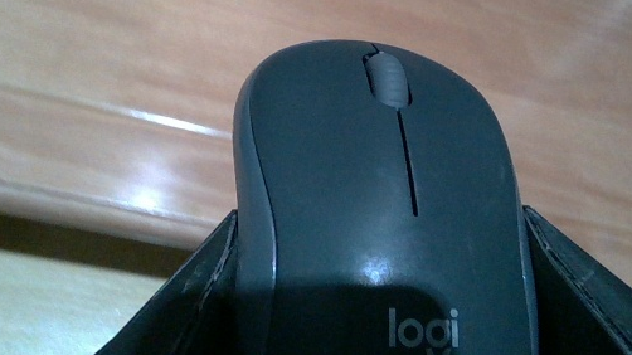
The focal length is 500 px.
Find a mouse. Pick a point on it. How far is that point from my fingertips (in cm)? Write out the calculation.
Where the fingertips would meet: at (375, 229), depth ≈ 10.0 cm
Mouse: at (384, 290), depth ≈ 7.5 cm
Ahead = object depth − fingertip depth = 7.5 − 10.0 = -2.5 cm
Right of the fingertips ≈ -0.1 cm
Down from the fingertips ≈ 0.3 cm
Straight-line distance = √(ahead² + right² + down²) = √((-2.5)² + (-0.1)² + 0.3²) = 2.5 cm
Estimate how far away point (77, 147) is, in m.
0.14
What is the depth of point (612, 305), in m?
0.07
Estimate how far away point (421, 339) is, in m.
0.07
